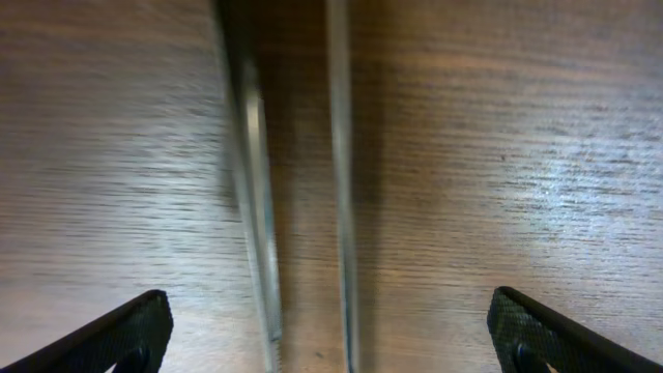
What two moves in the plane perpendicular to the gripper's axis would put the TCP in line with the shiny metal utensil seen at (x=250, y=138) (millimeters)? Aligning the claw with the shiny metal utensil seen at (x=250, y=138) in the gripper's frame takes 22 millimeters left and 43 millimeters up.
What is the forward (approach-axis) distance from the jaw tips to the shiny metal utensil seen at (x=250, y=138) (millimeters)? In the gripper's forward direction, the gap from the tips to the shiny metal utensil seen at (x=250, y=138) measures 20 millimeters.
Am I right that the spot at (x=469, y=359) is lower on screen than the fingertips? Yes.
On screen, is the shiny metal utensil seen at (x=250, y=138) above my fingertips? Yes.
